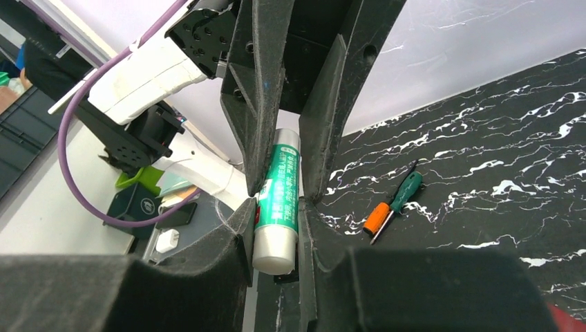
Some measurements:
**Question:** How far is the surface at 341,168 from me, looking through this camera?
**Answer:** 708 mm.

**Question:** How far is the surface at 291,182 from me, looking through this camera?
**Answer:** 142 mm.

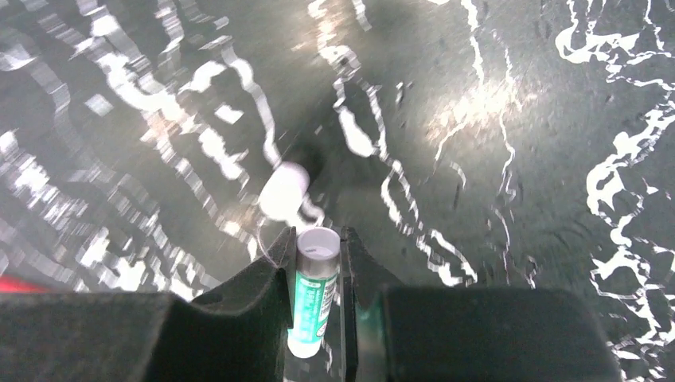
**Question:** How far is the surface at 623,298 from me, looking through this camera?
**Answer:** 200 mm.

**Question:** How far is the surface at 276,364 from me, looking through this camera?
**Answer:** 68 mm.

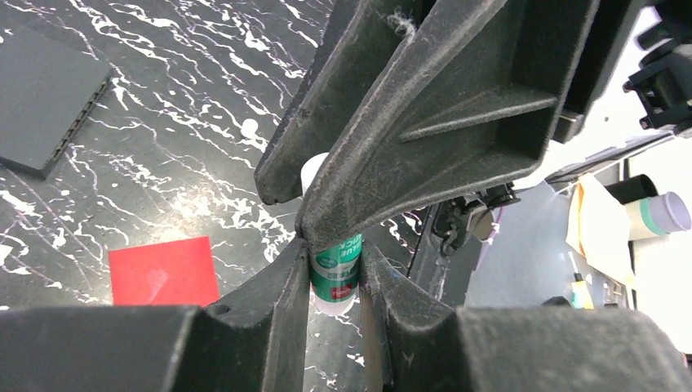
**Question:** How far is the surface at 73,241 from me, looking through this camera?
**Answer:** 383 mm.

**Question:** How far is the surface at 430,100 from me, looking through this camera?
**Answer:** 90 mm.

